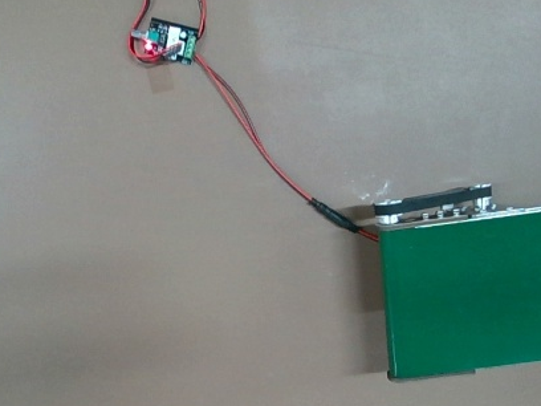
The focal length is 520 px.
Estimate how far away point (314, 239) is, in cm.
55.2
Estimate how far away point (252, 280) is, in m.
0.563
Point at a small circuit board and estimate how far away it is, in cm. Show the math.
Position in the image: (173, 37)
Edge pixels: (148, 35), (194, 47)
Span in the image = √((194 − 148)² + (47 − 35)²) = 48 px
Physical span ≈ 4.7 cm
Distance from the camera = focal length × physical span ÷ span in the image = 520 × 4.7 ÷ 48 = 50.9 cm
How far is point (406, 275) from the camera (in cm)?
48.9
